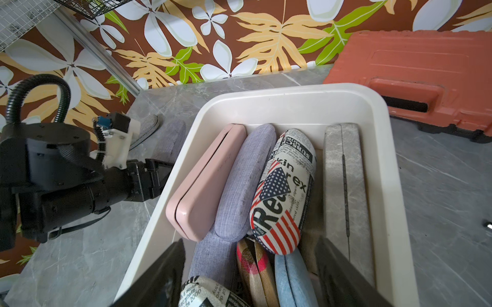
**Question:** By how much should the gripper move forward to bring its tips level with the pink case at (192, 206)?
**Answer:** 76mm

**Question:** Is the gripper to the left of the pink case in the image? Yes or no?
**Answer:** no

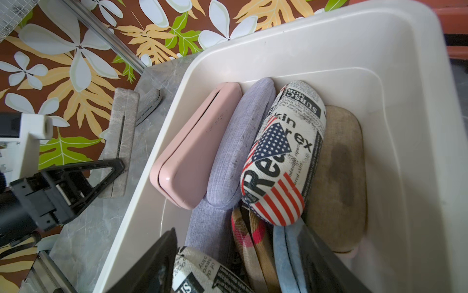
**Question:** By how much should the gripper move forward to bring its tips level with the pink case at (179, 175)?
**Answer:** 66mm

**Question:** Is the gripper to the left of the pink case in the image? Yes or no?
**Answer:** no

